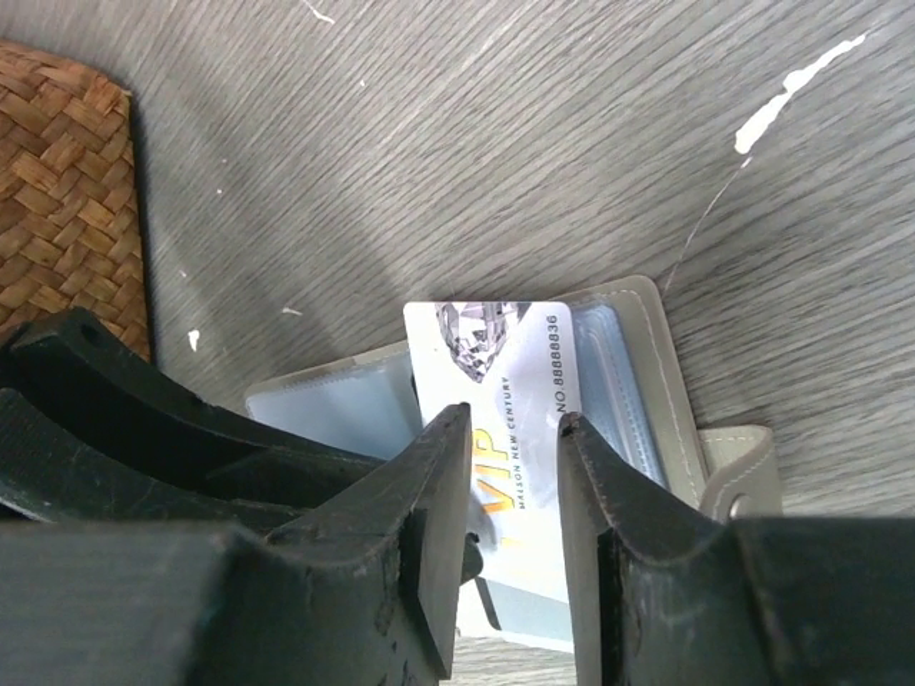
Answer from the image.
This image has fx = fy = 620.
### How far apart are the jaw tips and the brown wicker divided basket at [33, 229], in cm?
The fingertips are 18.4 cm from the brown wicker divided basket at [33, 229].

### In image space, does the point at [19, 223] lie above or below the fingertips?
In the picture, the point at [19, 223] is above the fingertips.

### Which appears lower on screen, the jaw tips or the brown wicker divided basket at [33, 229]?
The jaw tips are lower in the picture.

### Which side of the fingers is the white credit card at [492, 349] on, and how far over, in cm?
Approximately 0.5 cm to the left.

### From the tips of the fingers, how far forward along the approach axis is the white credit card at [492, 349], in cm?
Close to 2.1 cm.

